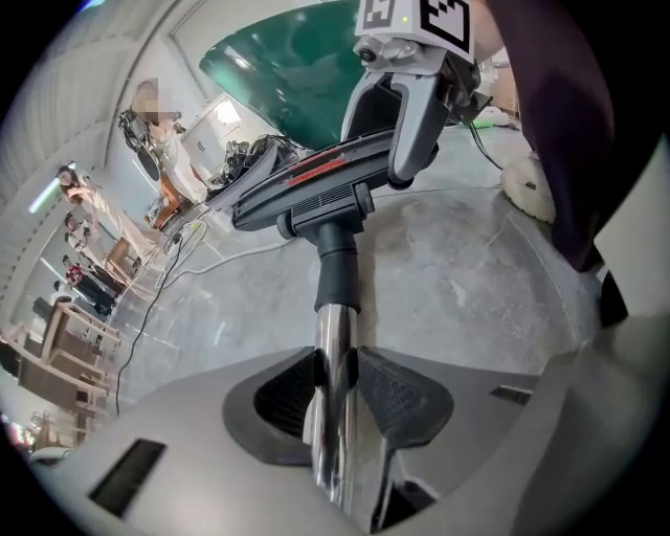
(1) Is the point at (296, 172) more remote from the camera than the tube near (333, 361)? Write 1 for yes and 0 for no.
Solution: 1
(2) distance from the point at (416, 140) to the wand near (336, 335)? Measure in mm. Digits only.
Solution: 155
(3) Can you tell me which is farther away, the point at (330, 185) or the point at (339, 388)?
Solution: point at (330, 185)
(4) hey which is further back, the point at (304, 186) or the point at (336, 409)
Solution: point at (304, 186)
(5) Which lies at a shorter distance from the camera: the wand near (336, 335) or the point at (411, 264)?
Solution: wand near (336, 335)
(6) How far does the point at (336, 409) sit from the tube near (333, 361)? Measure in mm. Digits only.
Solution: 34
